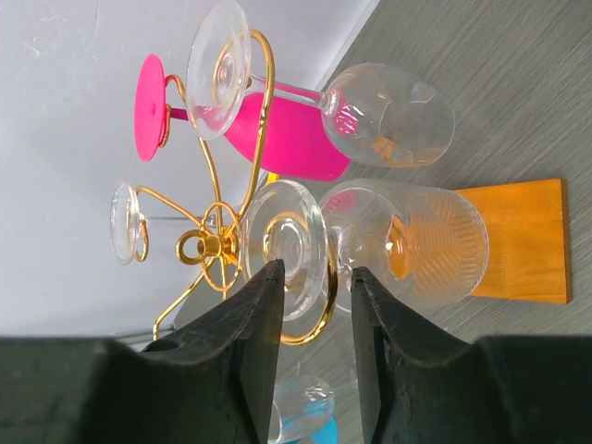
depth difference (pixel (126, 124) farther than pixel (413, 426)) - 54.0 centimeters
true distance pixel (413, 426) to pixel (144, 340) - 117.5 centimeters
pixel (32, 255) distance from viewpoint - 73.2 centimeters
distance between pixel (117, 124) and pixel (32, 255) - 32.0 centimeters
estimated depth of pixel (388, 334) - 7.8 centimeters
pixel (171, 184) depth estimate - 72.6 centimeters
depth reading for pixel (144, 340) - 111.1 centimeters
